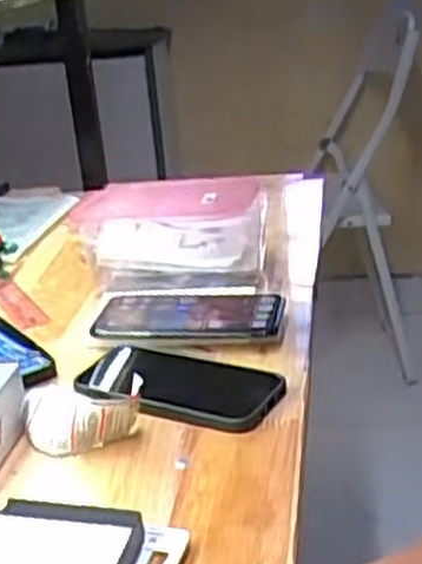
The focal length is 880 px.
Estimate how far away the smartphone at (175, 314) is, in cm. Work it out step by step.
Opposite edges: (97, 317), (284, 317)
Real size across the view ≈ 16.0 cm
Size in the image = 284 - 97 = 187 px
Distance from the camera = focal length × real size / size in the image = 880 × 16.0 / 187 = 75.3 cm
